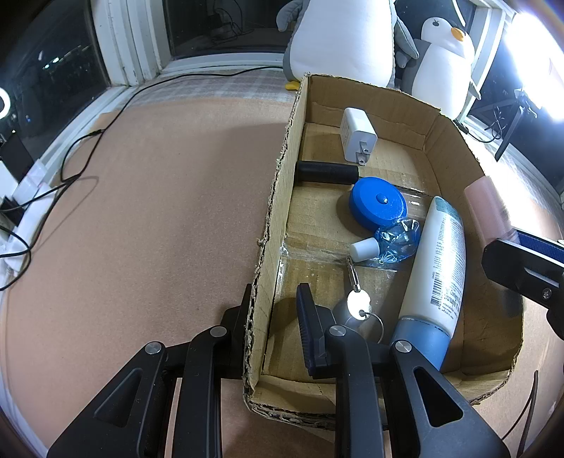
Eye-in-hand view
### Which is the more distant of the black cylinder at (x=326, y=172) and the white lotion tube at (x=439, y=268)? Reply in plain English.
The black cylinder is the farther one.

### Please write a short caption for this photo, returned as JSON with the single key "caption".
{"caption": "An open cardboard box of small items sits on a table between black grippers, with penguin plush toys behind it."}

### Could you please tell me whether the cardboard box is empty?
No, the cardboard box has several items inside it.

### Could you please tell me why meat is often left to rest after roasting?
Resting lets the juices settle back through the meat, so less is lost when it is carved.

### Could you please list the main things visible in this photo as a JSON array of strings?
["cardboard box", "white charger", "black cylinder", "blue round object", "white and blue tube", "metal ring with a round tag", "penguin plush toys", "black cable", "black robotic grippers"]

